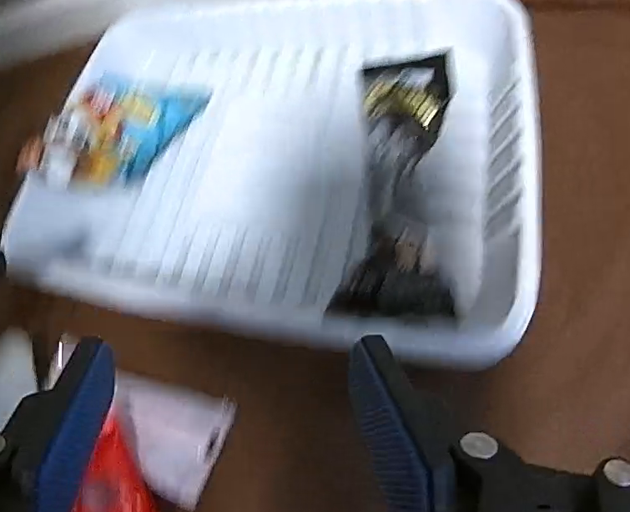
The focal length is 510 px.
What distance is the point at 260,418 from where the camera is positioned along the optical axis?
21.5cm

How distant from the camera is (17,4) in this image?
1.030 ft

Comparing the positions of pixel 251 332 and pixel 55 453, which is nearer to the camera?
pixel 55 453

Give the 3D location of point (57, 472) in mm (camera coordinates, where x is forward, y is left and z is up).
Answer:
(72, 41, -38)

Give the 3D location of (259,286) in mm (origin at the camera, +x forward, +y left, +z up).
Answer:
(236, 26, -14)

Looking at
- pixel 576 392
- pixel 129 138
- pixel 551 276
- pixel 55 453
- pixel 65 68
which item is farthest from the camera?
pixel 65 68

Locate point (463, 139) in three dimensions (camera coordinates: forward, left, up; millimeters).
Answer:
(243, -76, 56)

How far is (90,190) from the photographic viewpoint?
0.937ft

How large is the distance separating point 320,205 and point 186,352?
96 mm

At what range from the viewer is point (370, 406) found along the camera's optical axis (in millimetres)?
100

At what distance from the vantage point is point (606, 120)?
0.731 ft

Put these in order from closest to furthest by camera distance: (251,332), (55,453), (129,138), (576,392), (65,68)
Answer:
(55,453) → (576,392) → (251,332) → (129,138) → (65,68)

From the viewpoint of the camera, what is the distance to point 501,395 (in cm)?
19.6

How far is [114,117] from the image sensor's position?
261 mm

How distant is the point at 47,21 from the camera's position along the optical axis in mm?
319

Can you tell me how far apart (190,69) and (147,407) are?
21.2cm

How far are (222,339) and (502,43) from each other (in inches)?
8.11

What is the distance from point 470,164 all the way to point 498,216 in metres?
0.038

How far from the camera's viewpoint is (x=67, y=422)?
3.14 inches

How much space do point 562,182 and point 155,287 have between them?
7.67 inches

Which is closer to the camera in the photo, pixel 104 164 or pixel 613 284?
pixel 613 284

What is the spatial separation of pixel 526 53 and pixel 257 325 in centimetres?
18.0

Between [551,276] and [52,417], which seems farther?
[551,276]
